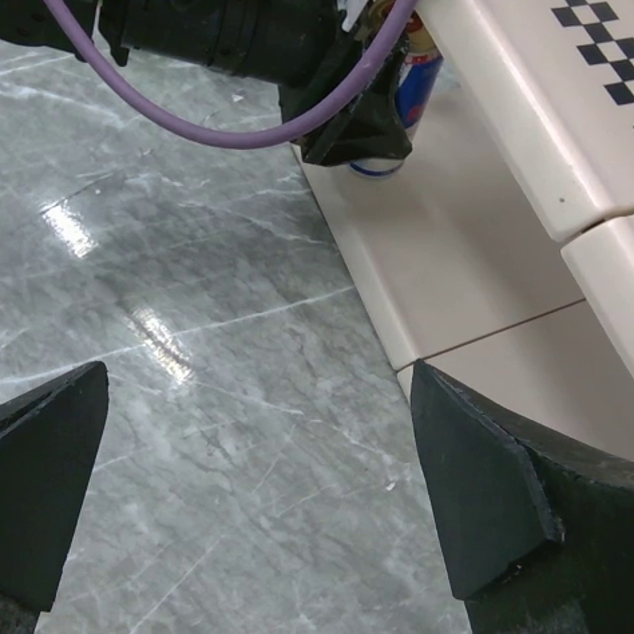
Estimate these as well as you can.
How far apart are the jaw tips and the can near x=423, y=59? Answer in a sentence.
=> Right now, the can near x=423, y=59 is 26.0 cm from the gripper tips.
